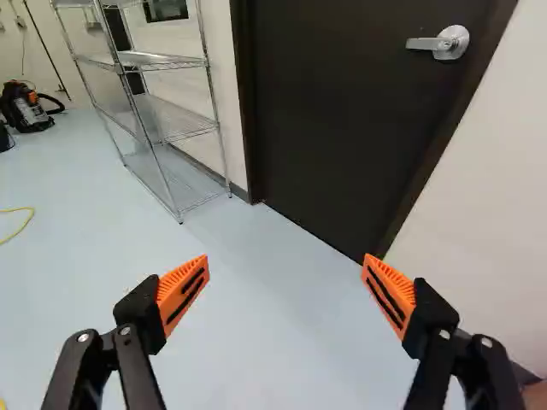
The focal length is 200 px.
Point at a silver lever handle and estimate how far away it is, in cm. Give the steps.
Location: (449, 46)
Opposite edges: (406, 42), (468, 42)
Span in the image = 468 − 406 = 62 px
Physical span ≈ 14.6 cm
Depth = focal length × physical span / span in the image = 200 × 14.6 / 62 = 47.1 cm
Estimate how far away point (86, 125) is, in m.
2.693
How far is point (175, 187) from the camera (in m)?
1.592
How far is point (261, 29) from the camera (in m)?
0.855
